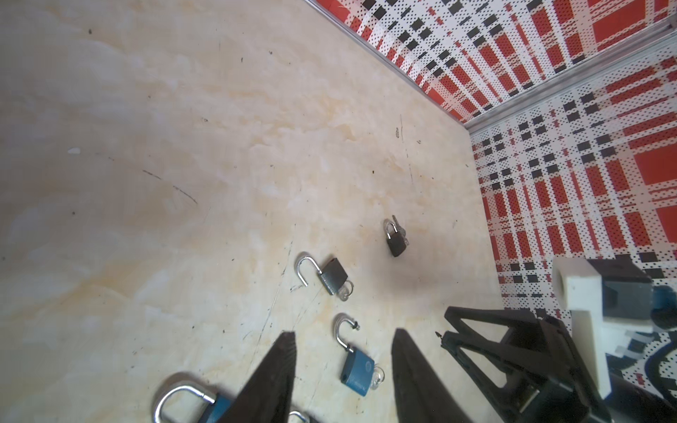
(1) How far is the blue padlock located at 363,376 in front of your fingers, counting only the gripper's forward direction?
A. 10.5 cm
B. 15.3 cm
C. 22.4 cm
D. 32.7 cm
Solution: A.
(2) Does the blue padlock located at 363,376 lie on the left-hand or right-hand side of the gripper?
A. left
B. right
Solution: B.
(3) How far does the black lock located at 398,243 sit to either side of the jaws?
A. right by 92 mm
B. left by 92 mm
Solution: A.
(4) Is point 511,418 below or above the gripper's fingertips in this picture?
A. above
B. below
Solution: B.
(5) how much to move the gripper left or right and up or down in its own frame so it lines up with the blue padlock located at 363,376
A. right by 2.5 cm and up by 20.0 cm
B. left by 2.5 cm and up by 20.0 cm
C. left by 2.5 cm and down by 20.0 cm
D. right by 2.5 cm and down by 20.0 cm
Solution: D.
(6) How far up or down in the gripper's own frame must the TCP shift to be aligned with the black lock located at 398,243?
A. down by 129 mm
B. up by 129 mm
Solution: A.
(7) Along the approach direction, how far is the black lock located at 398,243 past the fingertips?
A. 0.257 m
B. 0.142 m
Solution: A.
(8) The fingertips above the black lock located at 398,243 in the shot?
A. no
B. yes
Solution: A.
